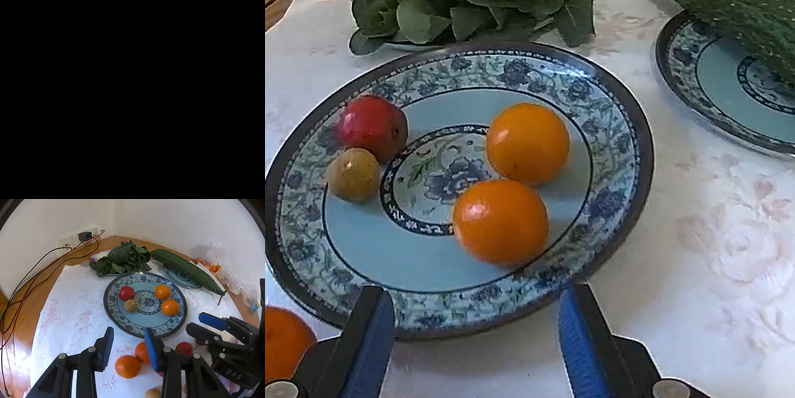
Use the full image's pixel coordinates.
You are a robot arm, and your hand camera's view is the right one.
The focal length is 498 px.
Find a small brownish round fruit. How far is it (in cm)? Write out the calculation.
Pixel: (354, 172)
Endpoints: (349, 201), (356, 148)
Size in the image = √((356 - 349)² + (201 - 148)²) = 53 px
Physical size ≈ 2.4 cm
Distance from the camera = focal length × physical size / size in the image = 498 × 2.4 / 53 = 22.6 cm
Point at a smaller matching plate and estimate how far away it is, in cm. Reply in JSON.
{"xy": [712, 97], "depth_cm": 22.8}
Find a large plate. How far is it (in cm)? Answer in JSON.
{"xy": [608, 114], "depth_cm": 22.2}
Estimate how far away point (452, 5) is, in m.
0.29
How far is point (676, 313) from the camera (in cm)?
16.0
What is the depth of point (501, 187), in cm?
17.6
